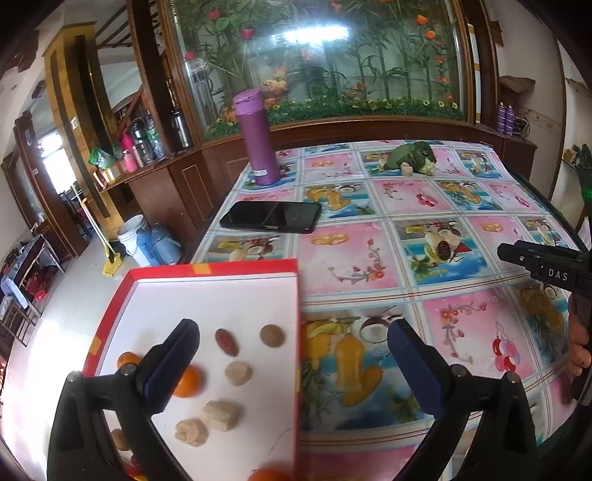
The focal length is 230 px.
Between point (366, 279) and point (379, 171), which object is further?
point (379, 171)

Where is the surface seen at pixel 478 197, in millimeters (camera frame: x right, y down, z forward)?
(383, -118, 343)

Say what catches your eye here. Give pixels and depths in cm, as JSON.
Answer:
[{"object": "red tray", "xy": [122, 292], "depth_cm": 26.5}, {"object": "round brown fruit", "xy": [273, 335], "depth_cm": 20.4}, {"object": "red date", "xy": [226, 340], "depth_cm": 20.5}, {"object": "table", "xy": [426, 207], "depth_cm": 34.1}]

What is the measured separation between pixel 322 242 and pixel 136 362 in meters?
0.28

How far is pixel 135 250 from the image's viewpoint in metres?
1.54

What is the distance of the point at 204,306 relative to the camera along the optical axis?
258 mm

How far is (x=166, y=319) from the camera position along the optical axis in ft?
0.81

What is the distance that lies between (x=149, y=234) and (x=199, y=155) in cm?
68.0

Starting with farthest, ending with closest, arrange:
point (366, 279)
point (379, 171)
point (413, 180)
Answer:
point (379, 171) > point (413, 180) > point (366, 279)

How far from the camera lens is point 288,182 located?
1.617ft

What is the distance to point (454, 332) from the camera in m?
0.18

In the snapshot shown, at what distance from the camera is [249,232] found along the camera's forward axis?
1.233 ft

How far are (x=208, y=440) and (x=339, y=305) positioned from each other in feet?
0.64

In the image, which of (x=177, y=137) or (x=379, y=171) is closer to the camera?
(x=379, y=171)

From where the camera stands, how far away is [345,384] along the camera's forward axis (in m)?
0.17

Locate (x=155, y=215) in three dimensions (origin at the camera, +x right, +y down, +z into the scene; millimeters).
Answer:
(-1031, -300, 1473)

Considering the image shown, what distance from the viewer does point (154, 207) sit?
1416 millimetres

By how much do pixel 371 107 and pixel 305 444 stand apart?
57.33 inches
